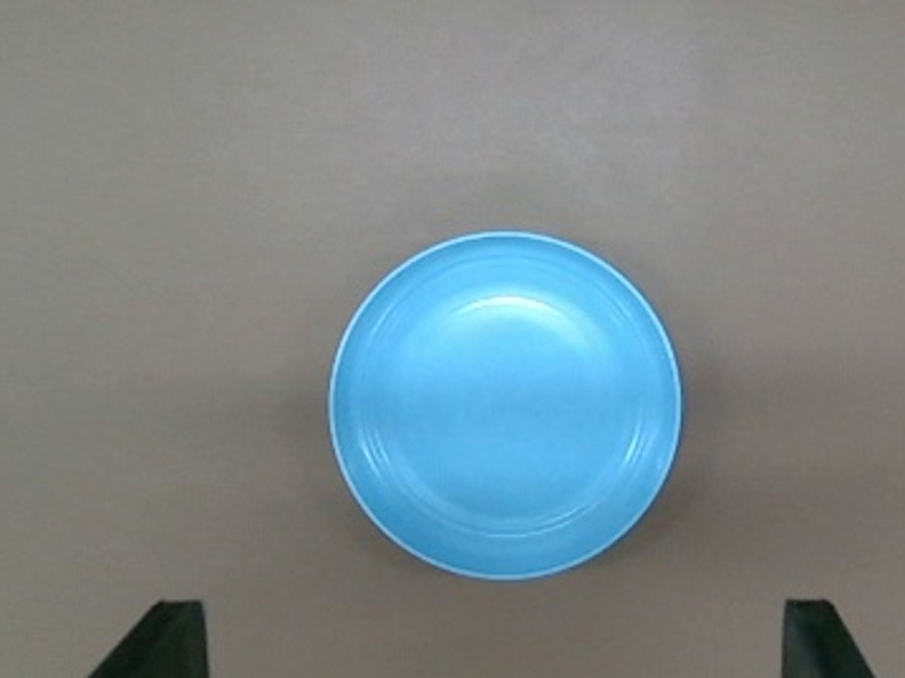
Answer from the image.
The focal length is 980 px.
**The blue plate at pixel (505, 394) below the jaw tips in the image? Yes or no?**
No

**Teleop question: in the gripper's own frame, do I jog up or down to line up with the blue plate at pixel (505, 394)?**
Down

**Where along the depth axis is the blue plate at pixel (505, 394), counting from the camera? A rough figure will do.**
0.57 meters

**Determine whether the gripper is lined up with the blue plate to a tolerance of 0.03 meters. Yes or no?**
No

